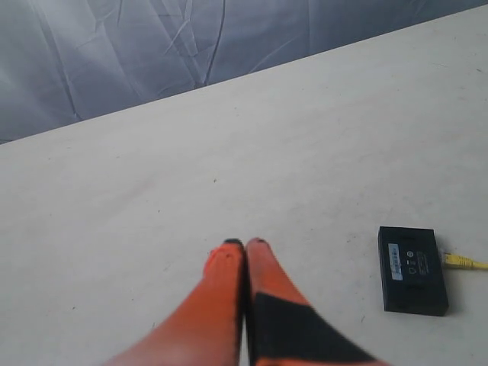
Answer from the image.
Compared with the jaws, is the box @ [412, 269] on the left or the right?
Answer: right
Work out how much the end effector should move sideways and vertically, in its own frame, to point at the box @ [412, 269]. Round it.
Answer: 6 inches right, 6 inches down
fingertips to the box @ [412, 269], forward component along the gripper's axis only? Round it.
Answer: 8 inches
